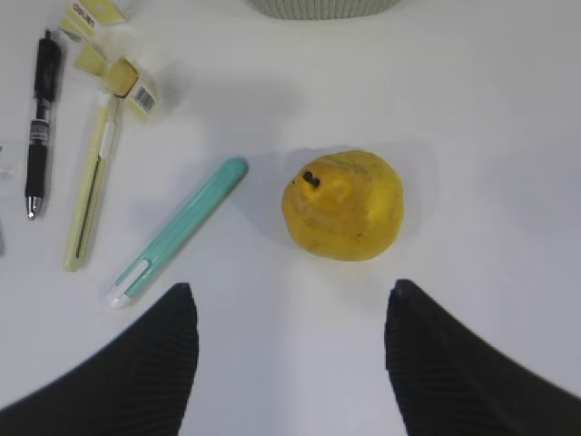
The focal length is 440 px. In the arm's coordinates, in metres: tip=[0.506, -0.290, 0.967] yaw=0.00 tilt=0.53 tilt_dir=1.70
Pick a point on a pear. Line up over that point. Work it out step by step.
Pear: at (345, 205)
Going straight down, the gripper lands at: (303, 265)
Offset right in the image ≈ 0.024 m
Offset up in the image ≈ 0.034 m
Image right, in the arm's axes = (cos(yaw), sin(yaw)) = (cos(0.00), sin(0.00)) = (1.000, 0.000)
Image up, in the arm's axes = (-sin(yaw), cos(yaw)) = (0.000, 1.000)
Move = offset right · image right + offset up · image up = 0.024 · (1.000, 0.000) + 0.034 · (0.000, 1.000) = (0.024, 0.034) m
Goal = tip + move = (0.506, -0.290) + (0.024, 0.034) = (0.530, -0.256) m
Distance to move = √(0.024² + 0.034²) = 0.042 m
Already lined up (within 0.02 m)? 0.042 ≥ 0.02, so no
